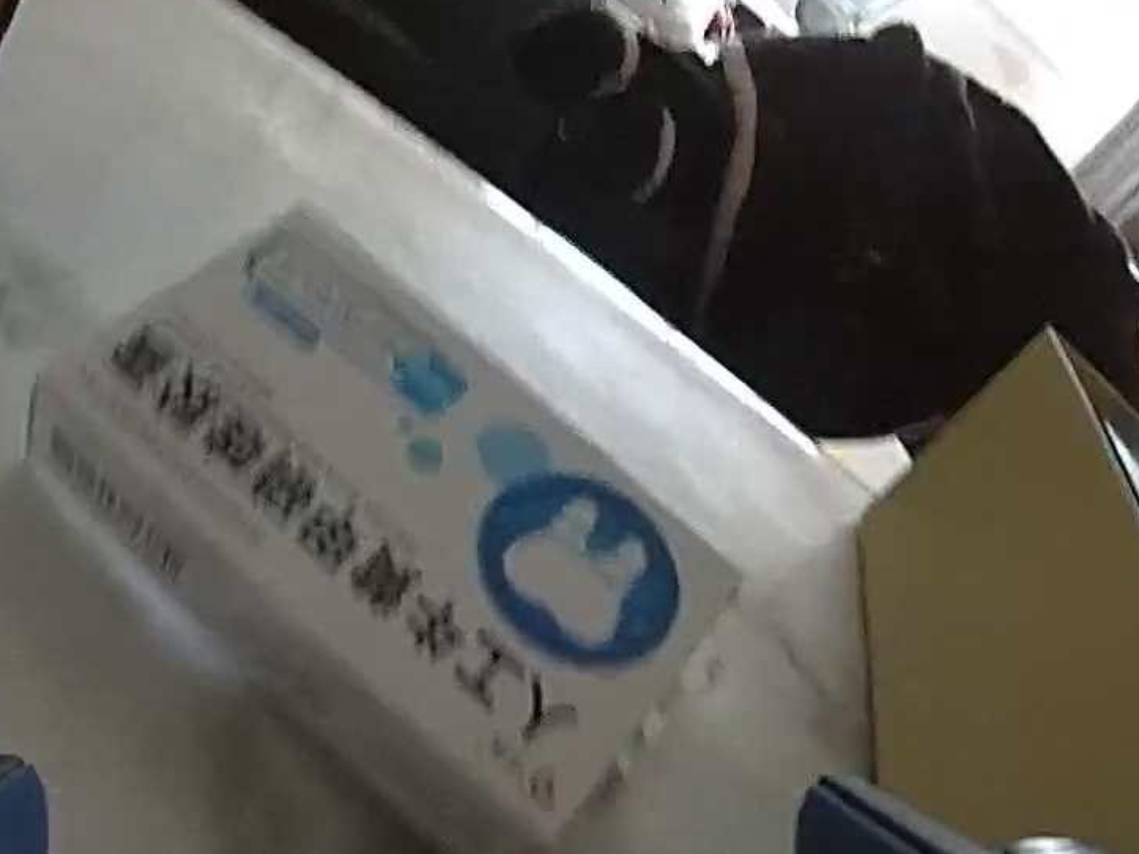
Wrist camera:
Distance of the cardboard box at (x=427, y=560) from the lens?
22.3 centimeters
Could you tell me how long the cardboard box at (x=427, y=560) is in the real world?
12.9 centimeters
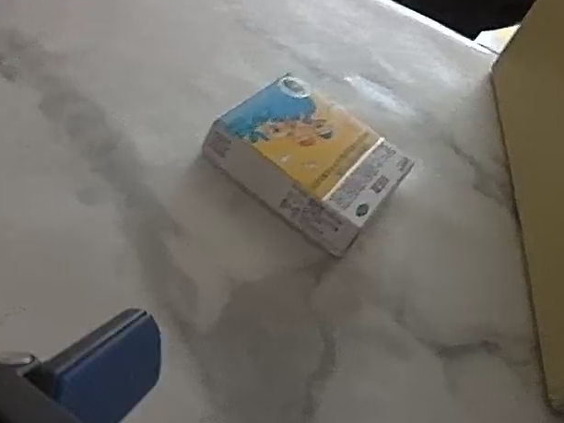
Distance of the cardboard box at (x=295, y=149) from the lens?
30.2 centimeters
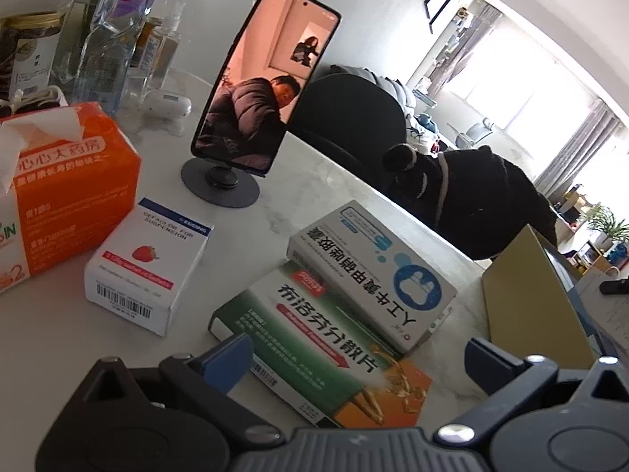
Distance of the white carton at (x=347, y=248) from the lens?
27.5 centimeters
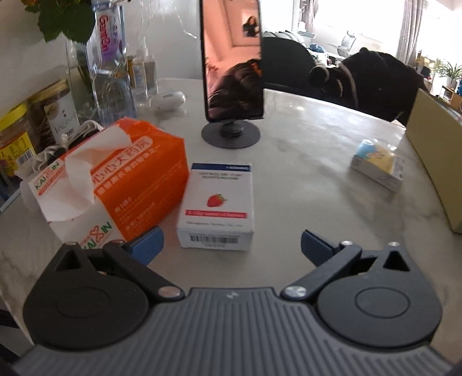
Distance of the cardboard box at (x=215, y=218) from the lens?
16.3 centimeters
